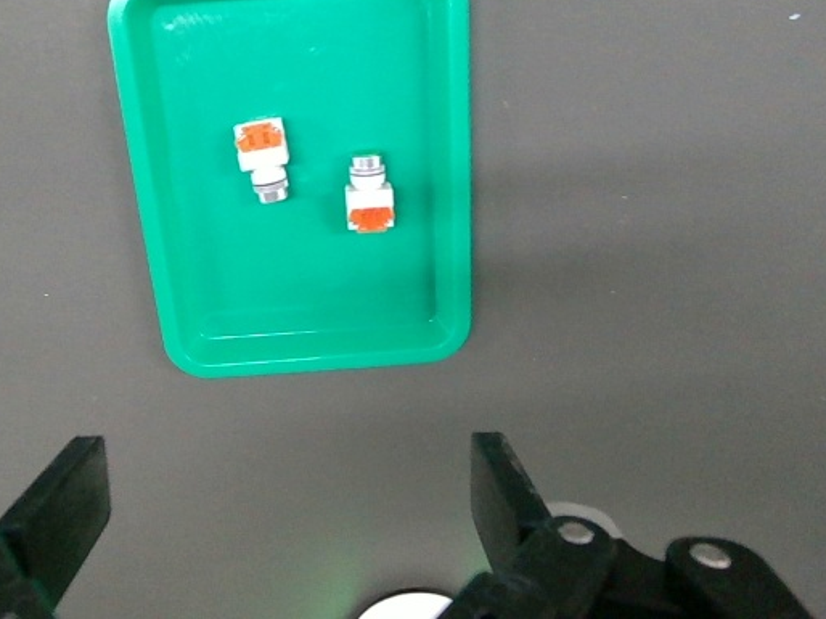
**Question:** Is the green tray near [346, 47] left or right of the gripper, and by how much?
**Answer:** 0.022 m right.

**Question:** would 0.2 m of forward travel leave the gripper short of the green tray near [346, 47]
Yes or no?
**Answer:** Yes.

